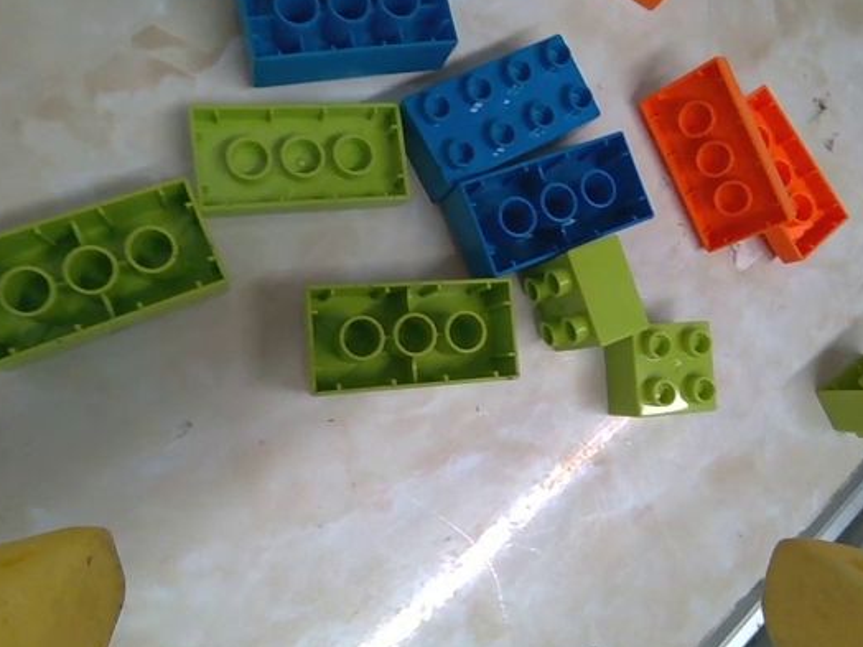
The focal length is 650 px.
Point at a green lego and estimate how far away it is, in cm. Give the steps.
Pixel: (272, 158)
Edges: (195, 161), (404, 156)
Size in pixels = √((404 - 195)² + (161 - 156)²) = 209 px
Real size ≈ 6.3 cm
Depth = focal length · real size / size in pixels = 650 · 6.3 / 209 = 19.6 cm
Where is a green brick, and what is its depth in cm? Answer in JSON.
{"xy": [51, 283], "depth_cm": 16.6}
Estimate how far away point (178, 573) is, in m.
0.188
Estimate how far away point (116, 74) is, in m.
0.195
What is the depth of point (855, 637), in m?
0.077
